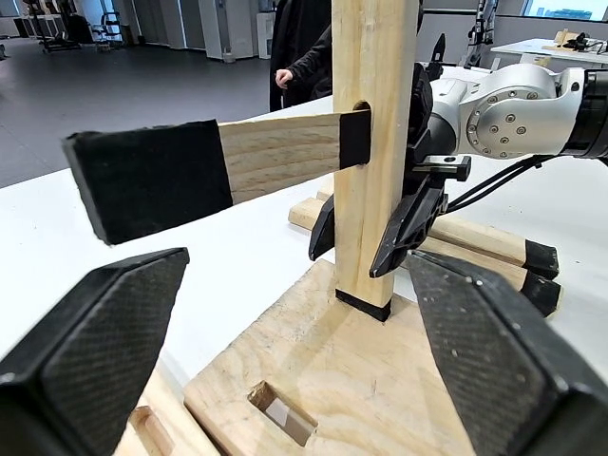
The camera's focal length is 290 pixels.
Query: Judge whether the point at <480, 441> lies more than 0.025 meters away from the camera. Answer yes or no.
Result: Yes
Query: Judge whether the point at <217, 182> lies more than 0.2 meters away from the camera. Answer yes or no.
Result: No
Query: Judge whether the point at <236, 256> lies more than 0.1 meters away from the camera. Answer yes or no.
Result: Yes
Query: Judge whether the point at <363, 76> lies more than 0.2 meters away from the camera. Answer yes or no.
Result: No
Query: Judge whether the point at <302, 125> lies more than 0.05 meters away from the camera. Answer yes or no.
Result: Yes
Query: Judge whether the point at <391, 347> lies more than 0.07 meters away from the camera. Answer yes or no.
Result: Yes
